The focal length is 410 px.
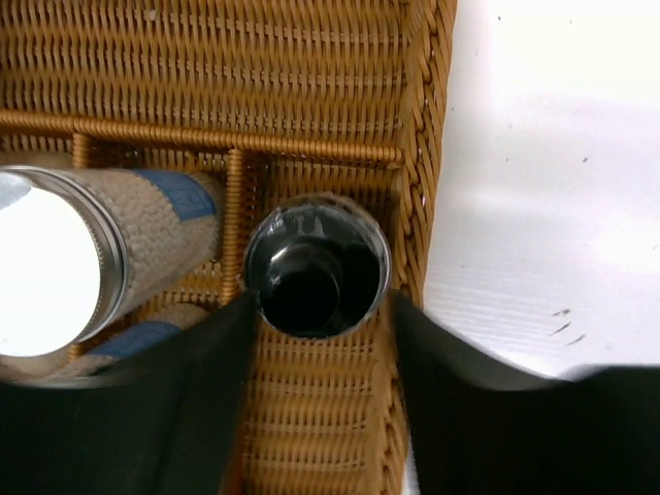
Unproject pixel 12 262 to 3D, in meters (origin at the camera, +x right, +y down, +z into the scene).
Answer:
(-0.095, 0.005, 0.117)

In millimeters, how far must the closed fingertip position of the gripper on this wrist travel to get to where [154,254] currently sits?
65

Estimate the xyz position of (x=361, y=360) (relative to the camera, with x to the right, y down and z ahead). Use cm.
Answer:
(1.5, 7.9, 27.5)

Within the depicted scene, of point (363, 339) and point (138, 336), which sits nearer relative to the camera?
point (138, 336)

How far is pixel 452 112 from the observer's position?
0.259 m

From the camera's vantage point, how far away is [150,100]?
0.255 metres

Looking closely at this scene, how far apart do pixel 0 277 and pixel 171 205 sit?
66 millimetres

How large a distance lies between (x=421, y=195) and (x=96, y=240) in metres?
0.148

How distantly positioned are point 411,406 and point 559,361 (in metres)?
0.227

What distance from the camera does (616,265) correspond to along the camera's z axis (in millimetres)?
269

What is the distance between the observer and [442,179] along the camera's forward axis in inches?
10.40

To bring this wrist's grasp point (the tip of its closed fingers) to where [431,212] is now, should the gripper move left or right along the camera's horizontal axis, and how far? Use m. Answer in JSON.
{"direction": "right", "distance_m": 0.053}

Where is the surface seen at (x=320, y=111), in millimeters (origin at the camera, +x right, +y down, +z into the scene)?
(-12, -83, 253)

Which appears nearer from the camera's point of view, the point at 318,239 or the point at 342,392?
the point at 318,239

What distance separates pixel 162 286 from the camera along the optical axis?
171 mm

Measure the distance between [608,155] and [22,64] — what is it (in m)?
0.380

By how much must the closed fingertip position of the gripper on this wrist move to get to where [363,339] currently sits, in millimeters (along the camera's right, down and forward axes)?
(22, 45, 124)

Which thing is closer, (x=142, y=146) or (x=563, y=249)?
(x=142, y=146)

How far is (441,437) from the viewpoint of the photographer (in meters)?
0.070

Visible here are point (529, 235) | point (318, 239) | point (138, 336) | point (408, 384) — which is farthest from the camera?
point (529, 235)

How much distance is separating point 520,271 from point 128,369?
0.831 feet

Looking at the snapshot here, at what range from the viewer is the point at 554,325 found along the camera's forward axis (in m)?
0.275

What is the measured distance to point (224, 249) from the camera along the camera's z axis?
0.216 m

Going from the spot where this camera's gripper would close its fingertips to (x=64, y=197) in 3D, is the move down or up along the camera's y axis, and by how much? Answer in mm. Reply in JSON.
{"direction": "up", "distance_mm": 33}

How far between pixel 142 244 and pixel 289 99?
15.0 cm

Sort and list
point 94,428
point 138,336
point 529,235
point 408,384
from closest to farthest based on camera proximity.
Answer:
point 94,428 → point 408,384 → point 138,336 → point 529,235

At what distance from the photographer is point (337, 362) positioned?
0.275 m
